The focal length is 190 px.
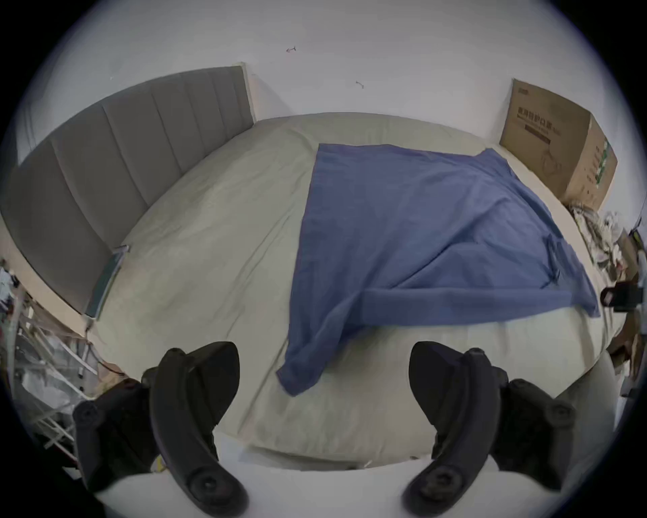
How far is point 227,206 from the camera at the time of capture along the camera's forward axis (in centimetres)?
29.4

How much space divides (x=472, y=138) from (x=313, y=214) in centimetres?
100.7

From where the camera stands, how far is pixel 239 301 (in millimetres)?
181

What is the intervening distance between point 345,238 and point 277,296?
4.02 inches

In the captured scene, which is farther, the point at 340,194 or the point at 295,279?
the point at 340,194

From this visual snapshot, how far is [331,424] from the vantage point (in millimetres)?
110

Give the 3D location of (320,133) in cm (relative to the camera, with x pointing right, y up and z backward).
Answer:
(-1.0, 39.9, -52.2)

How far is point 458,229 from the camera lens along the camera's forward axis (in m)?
0.213

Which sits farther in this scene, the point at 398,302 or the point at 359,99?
the point at 359,99

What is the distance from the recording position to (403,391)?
12.2 centimetres

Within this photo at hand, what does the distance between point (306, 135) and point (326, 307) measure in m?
0.563

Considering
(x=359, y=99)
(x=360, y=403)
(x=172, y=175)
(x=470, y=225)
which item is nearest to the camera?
(x=360, y=403)

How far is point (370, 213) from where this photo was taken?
25.7 centimetres

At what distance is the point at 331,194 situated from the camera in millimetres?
290

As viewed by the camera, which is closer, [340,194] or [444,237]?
[444,237]

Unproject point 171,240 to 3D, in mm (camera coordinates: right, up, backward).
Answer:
(-255, 33, -254)

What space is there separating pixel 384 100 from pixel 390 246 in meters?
0.983

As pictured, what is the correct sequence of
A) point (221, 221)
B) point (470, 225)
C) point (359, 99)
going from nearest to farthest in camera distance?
point (470, 225) < point (221, 221) < point (359, 99)

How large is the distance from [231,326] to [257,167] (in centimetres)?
35.6

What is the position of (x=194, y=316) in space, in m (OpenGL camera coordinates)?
(-0.138, -0.060, -0.170)

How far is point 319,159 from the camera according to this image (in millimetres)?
382

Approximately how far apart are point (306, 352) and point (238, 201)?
274 mm

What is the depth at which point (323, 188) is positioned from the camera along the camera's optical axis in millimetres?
302
